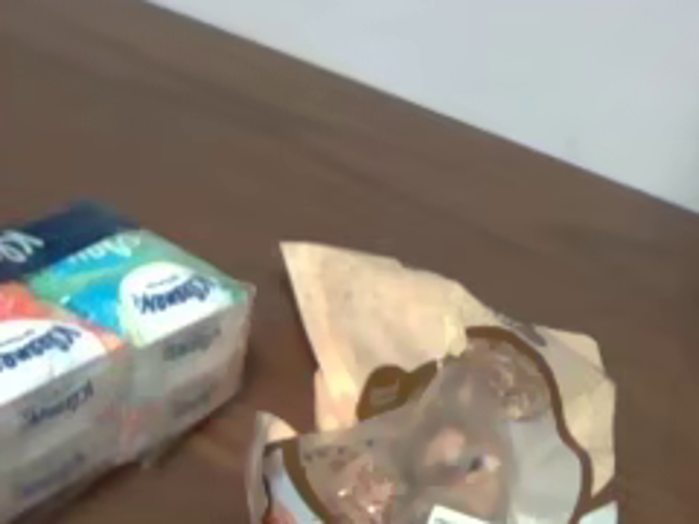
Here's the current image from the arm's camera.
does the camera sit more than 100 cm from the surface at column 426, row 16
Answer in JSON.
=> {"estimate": false}
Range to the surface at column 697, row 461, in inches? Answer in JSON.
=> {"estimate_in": 15.1}
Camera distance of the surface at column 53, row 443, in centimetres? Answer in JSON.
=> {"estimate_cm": 29.1}
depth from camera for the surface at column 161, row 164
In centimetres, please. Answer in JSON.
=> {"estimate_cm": 50.4}
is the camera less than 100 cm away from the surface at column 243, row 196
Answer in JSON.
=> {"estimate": true}
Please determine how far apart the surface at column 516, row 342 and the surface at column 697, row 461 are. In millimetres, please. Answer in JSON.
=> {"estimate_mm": 101}
